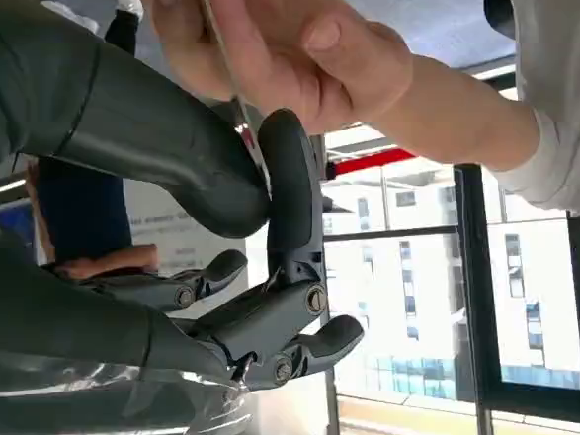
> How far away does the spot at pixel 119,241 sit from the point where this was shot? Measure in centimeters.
approximately 183.1 cm
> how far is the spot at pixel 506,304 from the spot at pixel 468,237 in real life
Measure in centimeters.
approximately 56.7 cm
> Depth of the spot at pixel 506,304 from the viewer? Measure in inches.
approximately 126.8 in
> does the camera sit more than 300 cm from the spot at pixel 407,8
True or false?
false
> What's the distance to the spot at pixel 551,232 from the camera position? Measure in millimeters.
approximately 3091 mm
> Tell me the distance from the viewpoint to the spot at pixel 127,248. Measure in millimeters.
approximately 1848 mm
